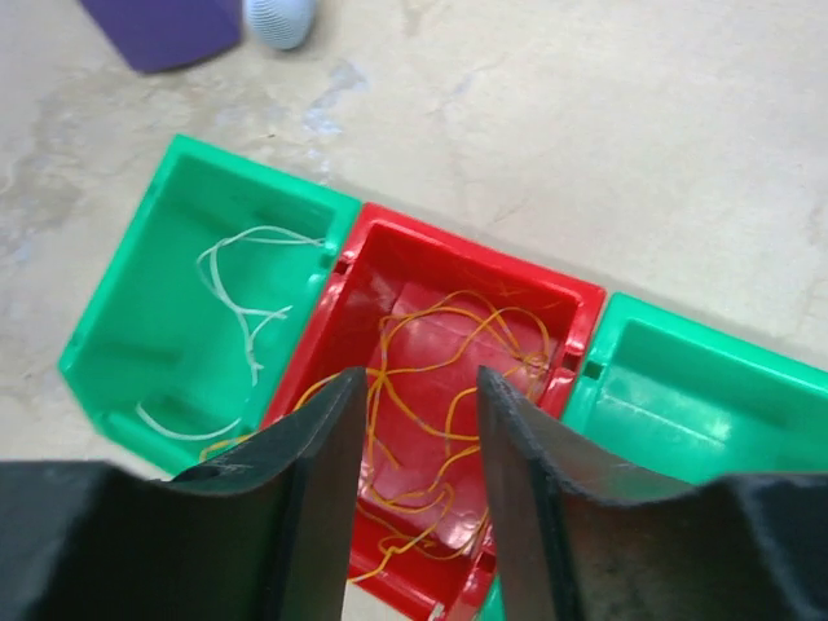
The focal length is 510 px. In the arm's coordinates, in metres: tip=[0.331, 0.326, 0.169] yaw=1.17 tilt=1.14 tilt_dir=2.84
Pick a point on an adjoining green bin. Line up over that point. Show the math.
Adjoining green bin: at (153, 352)
Where the gripper would land: (479, 414)
Gap right in the picture ≈ -0.188 m
Gap up in the picture ≈ 0.036 m
Picture right, in the arm's axes = (cos(yaw), sin(yaw)) = (cos(1.17), sin(1.17)) = (0.390, 0.921)
Picture up, in the arm's axes = (-sin(yaw), cos(yaw)) = (-0.921, 0.390)
Move = gap right × picture right + gap up × picture up = -0.188 × (0.390, 0.921) + 0.036 × (-0.921, 0.390) = (-0.106, -0.159) m
Target = tip + move = (0.331, 0.326) + (-0.106, -0.159) = (0.225, 0.167) m
Length of the move = √((-0.106)² + (-0.159)²) = 0.191 m
Lined up to begin with (within 0.02 m)? 0.191 ≥ 0.02, so no
